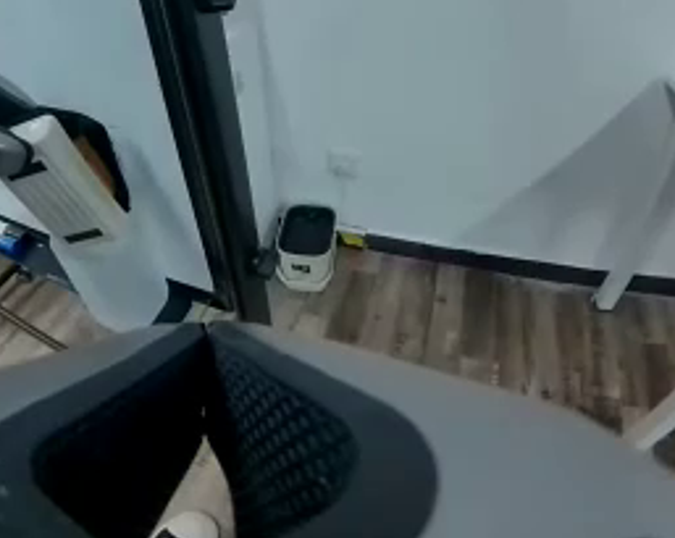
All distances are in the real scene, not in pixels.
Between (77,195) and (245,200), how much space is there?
0.374 feet

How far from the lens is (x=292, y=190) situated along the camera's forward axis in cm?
136.6

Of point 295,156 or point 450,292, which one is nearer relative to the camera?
point 295,156

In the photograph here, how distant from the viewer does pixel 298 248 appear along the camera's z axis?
1288 millimetres

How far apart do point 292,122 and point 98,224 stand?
1.015m

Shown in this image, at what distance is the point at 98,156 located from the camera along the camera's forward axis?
0.744 ft

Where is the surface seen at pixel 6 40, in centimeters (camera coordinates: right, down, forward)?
(-24.1, -15.9, 18.9)

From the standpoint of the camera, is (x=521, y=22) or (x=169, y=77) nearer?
(x=169, y=77)

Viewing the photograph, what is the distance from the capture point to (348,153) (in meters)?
1.212

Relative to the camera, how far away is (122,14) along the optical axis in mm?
168

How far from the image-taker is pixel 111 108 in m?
0.224

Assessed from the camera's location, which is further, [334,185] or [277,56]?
[334,185]

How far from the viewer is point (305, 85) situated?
41.72 inches

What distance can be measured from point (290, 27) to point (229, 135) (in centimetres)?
91.0

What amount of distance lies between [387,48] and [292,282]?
30.90 inches

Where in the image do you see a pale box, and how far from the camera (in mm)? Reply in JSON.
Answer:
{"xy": [61, 179], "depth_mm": 199}

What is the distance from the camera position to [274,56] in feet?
3.297

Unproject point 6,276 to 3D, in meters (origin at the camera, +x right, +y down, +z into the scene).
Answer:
(-1.275, 0.124, 1.253)
